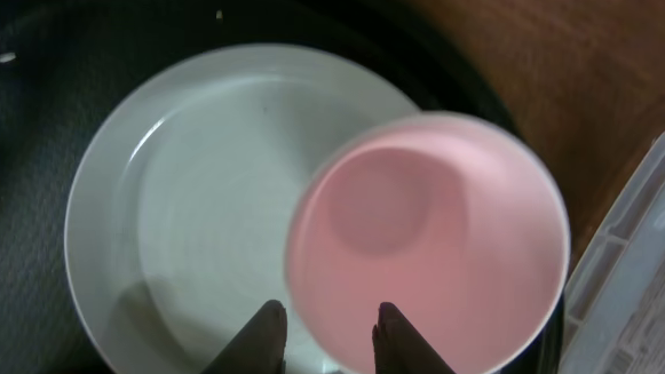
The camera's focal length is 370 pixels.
The picture puts the spot at pixel (0, 351) at a depth of 196 mm.
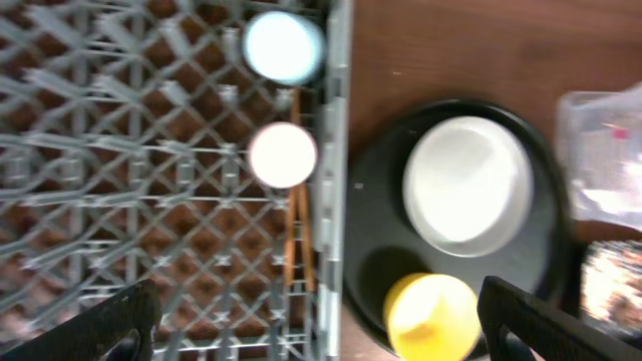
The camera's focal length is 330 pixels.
The picture puts the spot at pixel (624, 198) at a depth of 428 mm.
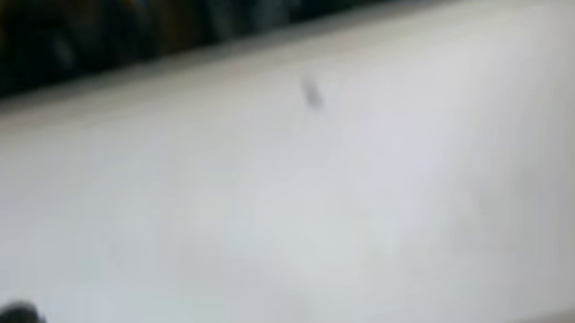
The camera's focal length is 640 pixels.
The picture puts the spot at pixel (451, 286) at a depth of 734 mm.
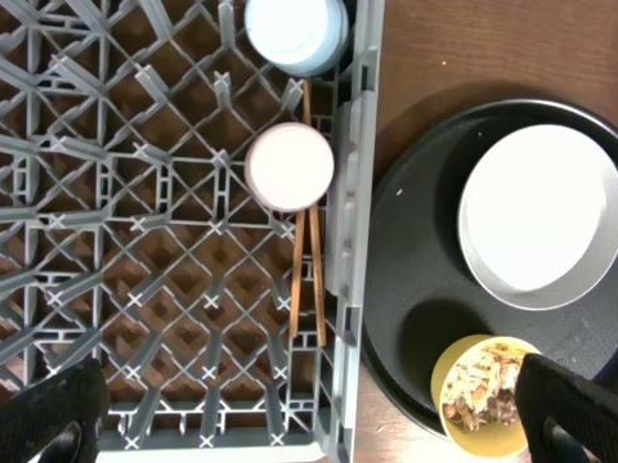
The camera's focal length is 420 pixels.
The picture puts the spot at pixel (452, 170) at a depth of 418 mm.
